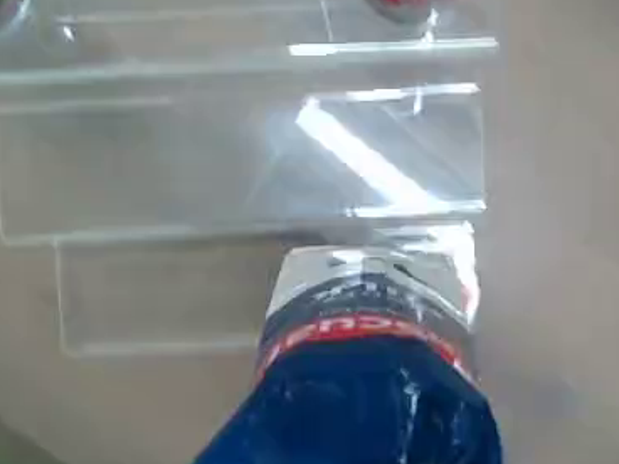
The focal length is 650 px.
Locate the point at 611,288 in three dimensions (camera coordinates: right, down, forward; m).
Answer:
(0.223, 0.041, 0.455)

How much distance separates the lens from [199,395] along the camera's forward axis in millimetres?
494

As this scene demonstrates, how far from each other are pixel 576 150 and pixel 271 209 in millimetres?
225

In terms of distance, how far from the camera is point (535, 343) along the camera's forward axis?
0.463 m

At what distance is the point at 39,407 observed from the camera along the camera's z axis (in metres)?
0.509

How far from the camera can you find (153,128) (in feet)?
1.608

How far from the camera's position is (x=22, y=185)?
0.503 meters

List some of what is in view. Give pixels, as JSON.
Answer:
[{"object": "carton", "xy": [360, 411]}]

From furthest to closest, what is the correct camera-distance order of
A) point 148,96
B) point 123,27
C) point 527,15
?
point 148,96, point 527,15, point 123,27

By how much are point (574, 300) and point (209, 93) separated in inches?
12.00

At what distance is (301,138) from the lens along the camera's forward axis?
1.558 feet

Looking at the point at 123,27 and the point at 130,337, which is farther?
the point at 130,337

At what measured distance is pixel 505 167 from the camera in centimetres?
46.1

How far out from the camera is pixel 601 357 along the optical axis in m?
0.457

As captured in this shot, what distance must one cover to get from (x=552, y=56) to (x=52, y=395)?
44.3cm

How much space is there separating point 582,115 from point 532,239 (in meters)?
0.097

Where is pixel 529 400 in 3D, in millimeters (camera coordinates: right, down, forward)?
(164, 127, 465)

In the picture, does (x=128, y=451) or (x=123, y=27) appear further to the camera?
(x=128, y=451)
